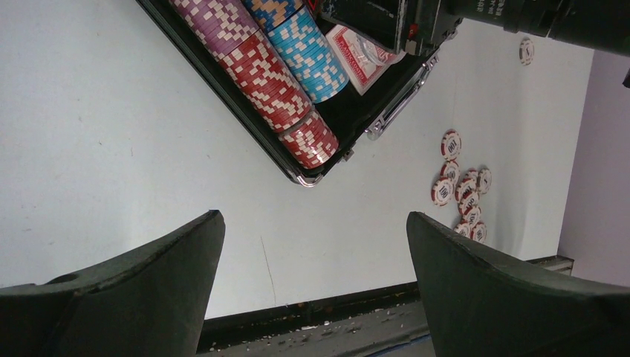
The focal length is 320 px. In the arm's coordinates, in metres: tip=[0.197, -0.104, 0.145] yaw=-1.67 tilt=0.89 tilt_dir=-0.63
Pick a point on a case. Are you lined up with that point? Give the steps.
Case: at (357, 114)
Where the gripper would land if it went straight down: (223, 179)
Error right in the image ~ 0.117 m
Error up in the image ~ 0.055 m
Image right, in the arm's axes = (cos(yaw), sin(yaw)) = (cos(-1.67), sin(-1.67)) = (-0.099, -0.995)
Image up, in the arm's axes = (-sin(yaw), cos(yaw)) = (0.995, -0.099)
Move = error right * image right + error up * image up = 0.117 * (-0.099, -0.995) + 0.055 * (0.995, -0.099) = (0.043, -0.122) m
Target = tip + move = (0.197, -0.104) + (0.043, -0.122) = (0.240, -0.226) m
Distance to move = sqrt(0.043**2 + (-0.122)**2) = 0.129 m
Lined up (within 0.02 m)? 0.129 >= 0.02, so no
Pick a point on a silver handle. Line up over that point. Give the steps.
Silver handle: at (374, 130)
Where the gripper would land if it went straight down: (223, 179)
Error right in the image ~ 0.143 m
Error up in the image ~ 0.040 m
Image right, in the arm's axes = (cos(yaw), sin(yaw)) = (cos(-1.67), sin(-1.67)) = (-0.099, -0.995)
Image up, in the arm's axes = (-sin(yaw), cos(yaw)) = (0.995, -0.099)
Move = error right * image right + error up * image up = 0.143 * (-0.099, -0.995) + 0.040 * (0.995, -0.099) = (0.026, -0.146) m
Target = tip + move = (0.197, -0.104) + (0.026, -0.146) = (0.223, -0.250) m
Distance to move = sqrt(0.026**2 + (-0.146)**2) = 0.148 m
Already lined up (within 0.02 m)? 0.148 >= 0.02, so no
